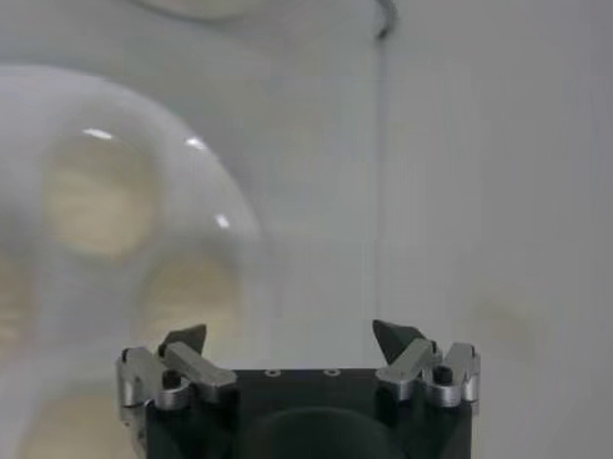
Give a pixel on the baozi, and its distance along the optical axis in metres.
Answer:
(104,193), 0.294 metres

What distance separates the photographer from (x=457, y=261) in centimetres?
44.9

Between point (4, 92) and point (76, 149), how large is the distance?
5.4 centimetres

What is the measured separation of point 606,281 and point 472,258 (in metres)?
0.113

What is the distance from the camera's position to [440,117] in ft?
1.613

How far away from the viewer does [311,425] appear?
13.1 centimetres

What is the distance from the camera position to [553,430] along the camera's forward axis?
1.179 feet

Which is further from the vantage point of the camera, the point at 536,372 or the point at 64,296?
the point at 536,372

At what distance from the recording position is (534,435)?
36.9cm

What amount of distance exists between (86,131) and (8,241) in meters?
0.092

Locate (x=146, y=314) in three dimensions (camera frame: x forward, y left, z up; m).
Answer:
(0.311, 0.124, -0.066)

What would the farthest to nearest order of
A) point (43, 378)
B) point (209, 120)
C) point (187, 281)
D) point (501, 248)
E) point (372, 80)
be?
point (372, 80) → point (501, 248) → point (209, 120) → point (187, 281) → point (43, 378)

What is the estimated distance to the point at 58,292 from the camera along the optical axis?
27.0 cm

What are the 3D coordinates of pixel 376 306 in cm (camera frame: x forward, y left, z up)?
(51.5, -8.5, -9.4)

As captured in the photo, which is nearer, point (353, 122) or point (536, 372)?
point (536, 372)

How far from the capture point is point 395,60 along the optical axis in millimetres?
556

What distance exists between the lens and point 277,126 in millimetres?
431

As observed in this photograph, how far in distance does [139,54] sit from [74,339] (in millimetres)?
230
